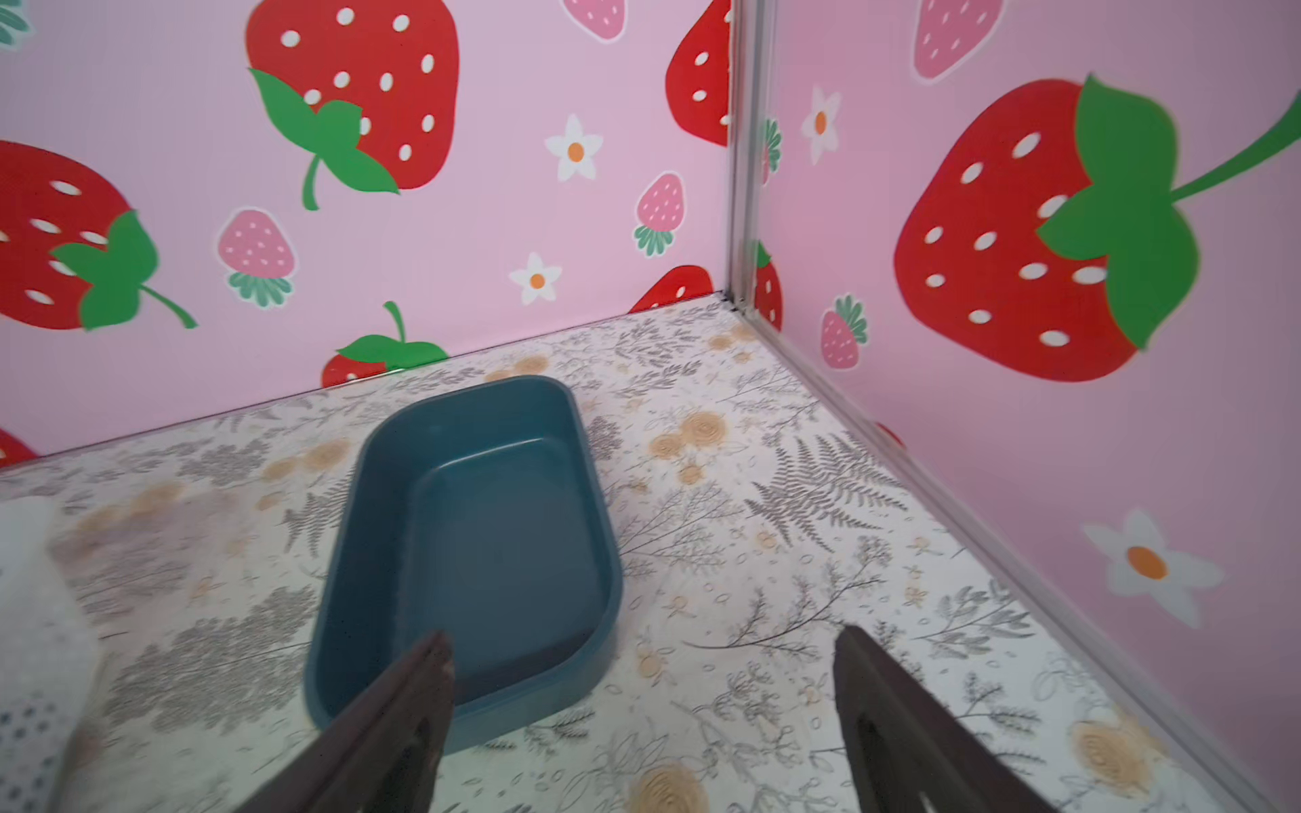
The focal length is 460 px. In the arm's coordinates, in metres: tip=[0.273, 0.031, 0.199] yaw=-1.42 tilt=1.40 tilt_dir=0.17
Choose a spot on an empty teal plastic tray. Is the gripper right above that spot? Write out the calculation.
Empty teal plastic tray: pixel (345, 535)
Spot straight below the gripper: below the picture
Offset right in the picture ≈ -0.192 m
Offset up in the picture ≈ 0.134 m
Picture right, in the arm's axes = (cos(yaw), sin(yaw)) = (cos(-1.42), sin(-1.42)) = (0.150, -0.989)
Picture up, in the arm's axes = (-sin(yaw), cos(yaw)) = (0.989, 0.150)
Move = offset right · picture right + offset up · picture up = -0.192 · (0.150, -0.989) + 0.134 · (0.989, 0.150) = (0.104, 0.210) m
New position = tip + move = (0.273, 0.031) + (0.104, 0.210) = (0.377, 0.241) m
Distance to move = √(0.104² + 0.210²) = 0.234 m
Lined up (within 0.02 m)? 0.234 ≥ 0.02, so no
